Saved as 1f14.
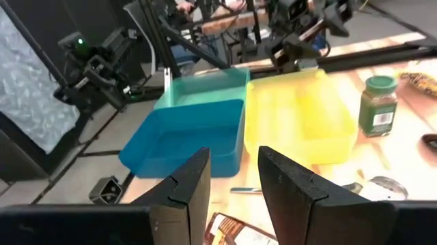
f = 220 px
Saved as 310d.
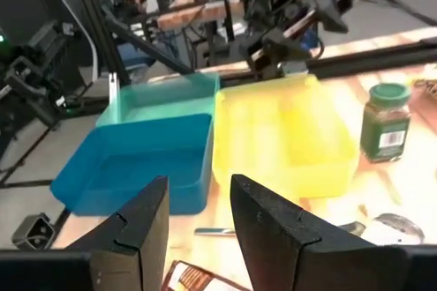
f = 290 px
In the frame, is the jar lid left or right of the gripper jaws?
right
